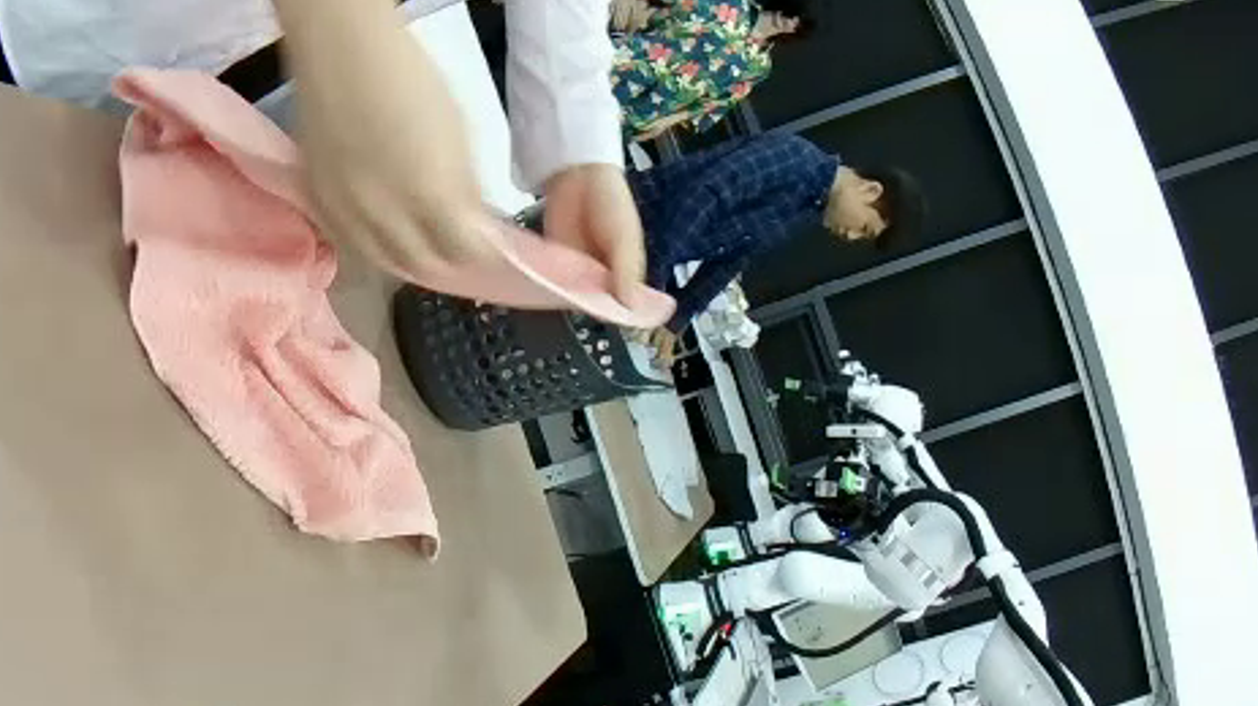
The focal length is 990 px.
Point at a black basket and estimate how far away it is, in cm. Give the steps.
Pixel: (490, 365)
Edges: (399, 351), (638, 392)
Size in the image = sqrt((638 - 399)^2 + (392 - 351)^2) = 242 px
True size ≈ 26.0 cm
Depth = focal length * true size / size in the image = 990 * 26.0 / 242 = 106.4 cm
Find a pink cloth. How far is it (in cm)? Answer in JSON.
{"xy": [237, 324], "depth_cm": 76.8}
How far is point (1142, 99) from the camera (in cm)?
381.6
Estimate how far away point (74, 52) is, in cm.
68.9
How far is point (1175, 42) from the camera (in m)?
3.70
